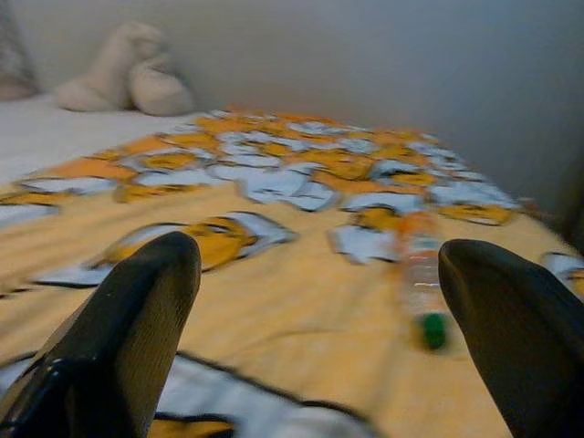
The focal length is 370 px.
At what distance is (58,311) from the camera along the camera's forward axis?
32.6cm

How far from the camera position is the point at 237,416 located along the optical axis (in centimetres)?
27.5

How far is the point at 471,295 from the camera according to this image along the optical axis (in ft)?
0.292

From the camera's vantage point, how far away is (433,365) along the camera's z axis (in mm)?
310

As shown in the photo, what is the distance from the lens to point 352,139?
3.546ft

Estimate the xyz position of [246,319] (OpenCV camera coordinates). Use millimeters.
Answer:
(-41, 94, 337)

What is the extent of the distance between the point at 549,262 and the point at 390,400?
1.040 ft

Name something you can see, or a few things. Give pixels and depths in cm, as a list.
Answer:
- bottle (421, 282): 36.8 cm

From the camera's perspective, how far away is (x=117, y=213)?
0.514 m

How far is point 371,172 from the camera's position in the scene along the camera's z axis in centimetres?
78.0

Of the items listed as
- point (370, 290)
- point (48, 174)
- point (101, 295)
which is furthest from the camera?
point (48, 174)

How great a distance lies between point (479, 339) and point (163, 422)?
25.3 cm

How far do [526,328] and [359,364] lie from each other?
0.843 feet

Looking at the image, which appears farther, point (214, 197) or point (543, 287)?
point (214, 197)

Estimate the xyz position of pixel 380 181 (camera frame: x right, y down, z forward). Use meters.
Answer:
(0.173, -0.069, 0.724)

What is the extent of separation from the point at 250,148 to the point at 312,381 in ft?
2.276

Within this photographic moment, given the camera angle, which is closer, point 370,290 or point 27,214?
point 370,290

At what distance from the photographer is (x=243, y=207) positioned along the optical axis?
55.5cm
